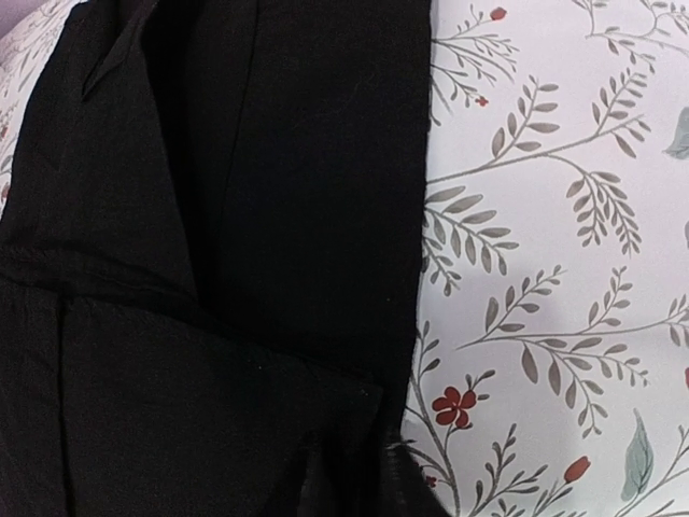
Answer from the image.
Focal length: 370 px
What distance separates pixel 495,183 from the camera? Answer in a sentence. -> The camera is separated from pixel 495,183 by 10.6 cm.
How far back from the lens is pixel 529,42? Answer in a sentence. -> Along the camera's viewing axis, pixel 529,42 is 10.9 cm out.
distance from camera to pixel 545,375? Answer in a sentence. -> The distance from the camera to pixel 545,375 is 9.4 cm.
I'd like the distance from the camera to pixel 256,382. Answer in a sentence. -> From where the picture was taken, pixel 256,382 is about 9.8 cm away.
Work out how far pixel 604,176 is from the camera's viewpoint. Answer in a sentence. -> In camera coordinates, pixel 604,176 has a depth of 9.7 cm.
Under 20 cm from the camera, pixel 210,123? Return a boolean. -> true
